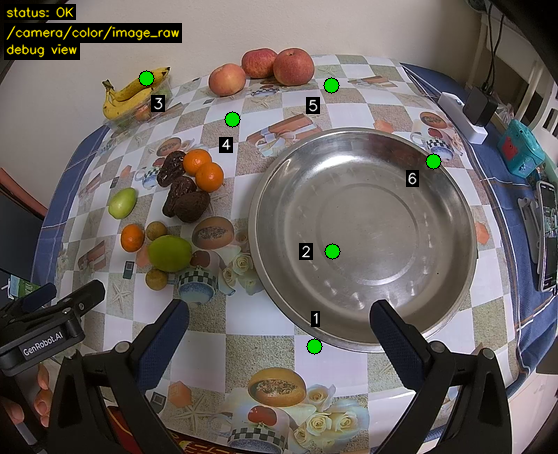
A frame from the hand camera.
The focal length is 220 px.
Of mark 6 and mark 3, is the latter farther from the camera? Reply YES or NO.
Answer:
YES
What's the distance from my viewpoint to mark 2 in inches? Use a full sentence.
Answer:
The camera sees mark 2 at a depth of 8.0 inches.
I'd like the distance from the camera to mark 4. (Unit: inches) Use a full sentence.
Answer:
Mark 4 sits 11.5 inches from the camera.
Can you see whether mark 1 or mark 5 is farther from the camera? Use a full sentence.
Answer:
Of the two, mark 1 and mark 5, the farther is mark 5.
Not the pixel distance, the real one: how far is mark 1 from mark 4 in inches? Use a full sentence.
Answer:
Mark 1 and mark 4 sit about 12.8 inches from each other.
